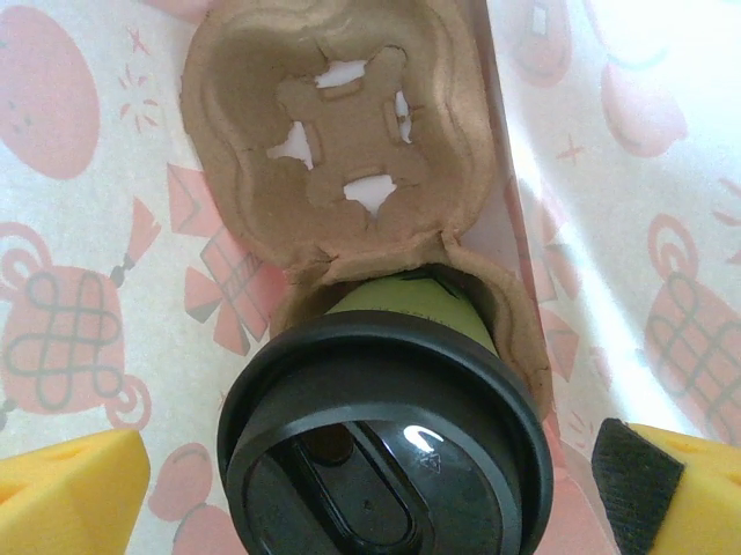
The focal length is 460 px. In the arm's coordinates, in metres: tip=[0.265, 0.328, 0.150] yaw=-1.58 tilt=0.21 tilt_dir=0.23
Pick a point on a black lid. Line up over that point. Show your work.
Black lid: pixel (384, 375)
Where the gripper would land: (374, 427)
Gap right in the image ≈ 0.003 m
Gap up in the image ≈ 0.010 m
Image right, in the arm's axes = (cos(yaw), sin(yaw)) = (cos(-1.58), sin(-1.58)) = (-0.009, -1.000)
Image up, in the arm's axes = (-sin(yaw), cos(yaw)) = (1.000, -0.009)
Move = gap right · image right + gap up · image up = 0.003 · (-0.009, -1.000) + 0.010 · (1.000, -0.009) = (0.010, -0.003) m
New position = tip + move = (0.265, 0.328) + (0.010, -0.003) = (0.275, 0.325) m
Distance to move = √(0.010² + (-0.003)²) = 0.010 m
Lined up already (within 0.02 m)? 0.010 < 0.02, so yes
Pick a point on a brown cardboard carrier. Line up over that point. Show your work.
Brown cardboard carrier: pixel (227, 81)
Where the gripper would land: (374, 427)
Gap right in the image ≈ -0.057 m
Gap up in the image ≈ 0.087 m
Image right, in the arm's axes = (cos(yaw), sin(yaw)) = (cos(-1.58), sin(-1.58)) = (-0.009, -1.000)
Image up, in the arm's axes = (-sin(yaw), cos(yaw)) = (1.000, -0.009)
Move = gap right · image right + gap up · image up = -0.057 · (-0.009, -1.000) + 0.087 · (1.000, -0.009) = (0.088, 0.056) m
New position = tip + move = (0.265, 0.328) + (0.088, 0.056) = (0.353, 0.384) m
Distance to move = √(0.088² + 0.056²) = 0.104 m
Lined up already (within 0.02 m)? 0.104 ≥ 0.02, so no
